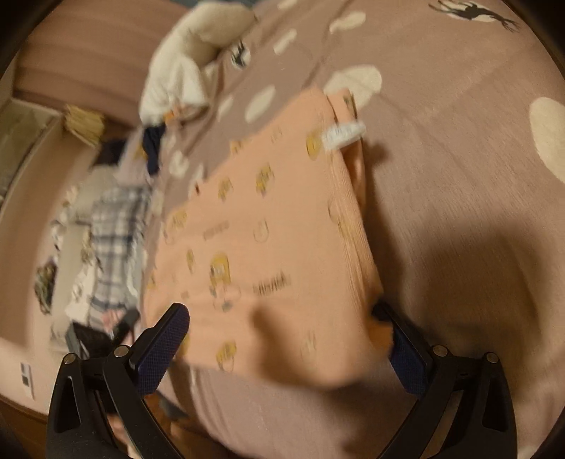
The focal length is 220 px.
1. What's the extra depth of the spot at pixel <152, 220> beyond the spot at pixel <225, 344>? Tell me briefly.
By about 46.0 centimeters.
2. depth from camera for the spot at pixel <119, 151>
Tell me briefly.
Roughly 104.2 centimeters.
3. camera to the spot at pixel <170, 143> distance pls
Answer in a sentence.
The camera is 55.3 centimeters from the spot at pixel <170, 143>.
